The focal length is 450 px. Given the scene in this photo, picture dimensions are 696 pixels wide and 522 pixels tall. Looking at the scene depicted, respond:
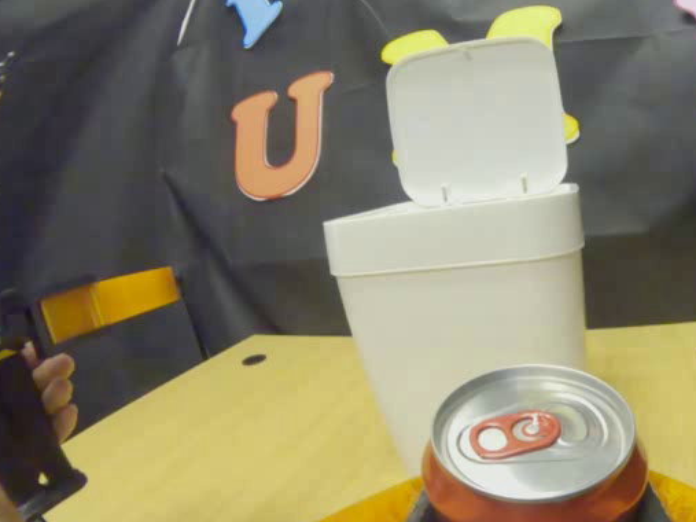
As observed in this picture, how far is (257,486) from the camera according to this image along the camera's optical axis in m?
0.442

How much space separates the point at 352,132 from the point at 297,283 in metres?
0.382

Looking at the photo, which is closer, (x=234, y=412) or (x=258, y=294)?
(x=234, y=412)

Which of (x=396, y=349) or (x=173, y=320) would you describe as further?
(x=173, y=320)

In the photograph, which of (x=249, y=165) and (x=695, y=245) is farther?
(x=249, y=165)

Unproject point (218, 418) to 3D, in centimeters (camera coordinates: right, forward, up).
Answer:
(-22.9, 64.4, -26.2)

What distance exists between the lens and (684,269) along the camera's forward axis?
53.6cm

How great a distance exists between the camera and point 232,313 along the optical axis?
115.1cm

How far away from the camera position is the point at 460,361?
313 mm

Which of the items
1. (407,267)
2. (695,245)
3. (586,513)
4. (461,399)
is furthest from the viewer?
(695,245)

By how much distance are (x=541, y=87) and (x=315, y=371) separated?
0.613 meters

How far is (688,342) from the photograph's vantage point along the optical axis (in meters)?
0.485

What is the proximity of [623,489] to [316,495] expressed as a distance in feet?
1.303

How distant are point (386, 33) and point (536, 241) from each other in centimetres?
74.0

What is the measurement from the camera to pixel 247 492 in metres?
0.434

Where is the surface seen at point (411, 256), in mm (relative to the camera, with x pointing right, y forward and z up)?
(44, 306, 4)

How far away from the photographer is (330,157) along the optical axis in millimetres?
898

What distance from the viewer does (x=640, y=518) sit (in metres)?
0.089

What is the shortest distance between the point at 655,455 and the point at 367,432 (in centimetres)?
33.7

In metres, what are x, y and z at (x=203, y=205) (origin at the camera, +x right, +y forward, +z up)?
(-0.400, 1.127, 0.163)

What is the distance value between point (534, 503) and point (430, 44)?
33.15 inches

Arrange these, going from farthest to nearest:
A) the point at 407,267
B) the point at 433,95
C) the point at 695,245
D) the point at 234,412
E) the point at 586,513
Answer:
1. the point at 234,412
2. the point at 695,245
3. the point at 433,95
4. the point at 407,267
5. the point at 586,513

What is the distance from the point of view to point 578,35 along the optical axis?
22.64 inches
